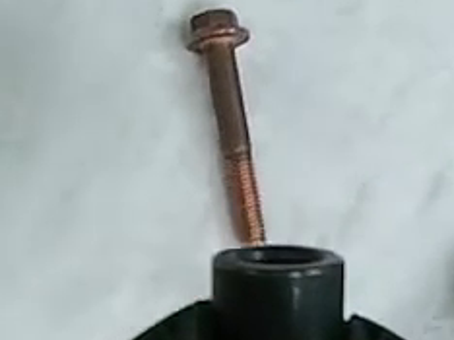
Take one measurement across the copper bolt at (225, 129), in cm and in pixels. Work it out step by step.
True size: about 7.2 cm
Edge pixels: (215, 9), (235, 236)
Size in pixels = sqrt((235 - 215)^2 + (236 - 9)^2) = 228 px
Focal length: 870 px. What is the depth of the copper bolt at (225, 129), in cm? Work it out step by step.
Depth = focal length * true size / size in pixels = 870 * 7.2 / 228 = 27.5 cm
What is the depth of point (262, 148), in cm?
28.4
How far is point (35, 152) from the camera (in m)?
0.260
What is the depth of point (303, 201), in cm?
28.4
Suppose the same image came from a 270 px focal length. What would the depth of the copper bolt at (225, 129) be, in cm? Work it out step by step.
Depth = focal length * true size / size in pixels = 270 * 7.2 / 228 = 8.5 cm
